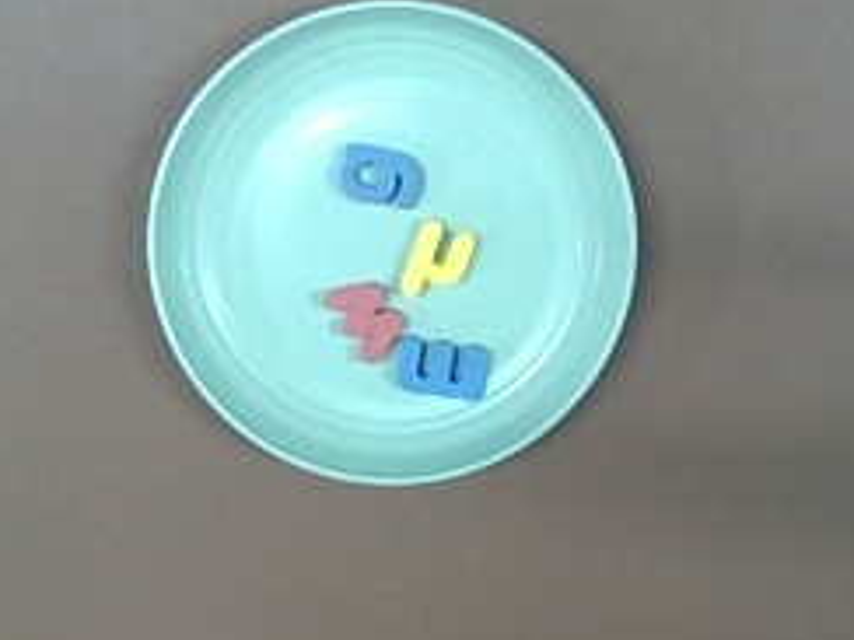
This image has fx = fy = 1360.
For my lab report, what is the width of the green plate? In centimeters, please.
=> 19.9 cm
